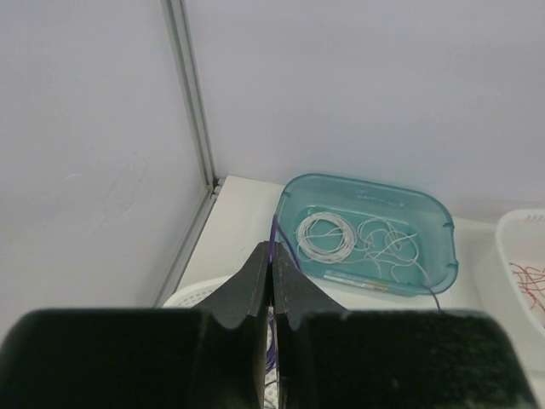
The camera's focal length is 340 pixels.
Depth to the spot at pixel 212,298, please. Report lengths in centimetres. Answer: roughly 8.5 centimeters
Checking: how far is the spot at pixel 514,191 from my camera right now? Report lengths in centimetres. Answer: roughly 70.6 centimeters
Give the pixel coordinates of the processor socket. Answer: I'd need a view that shows the processor socket, and this one doesn't.
How far is the teal bin near 435,224 from where the picture was taken? Report lengths in centimetres. Answer: roughly 72.6 centimeters
Can you see the metal frame post? (yes/no) Answer: yes
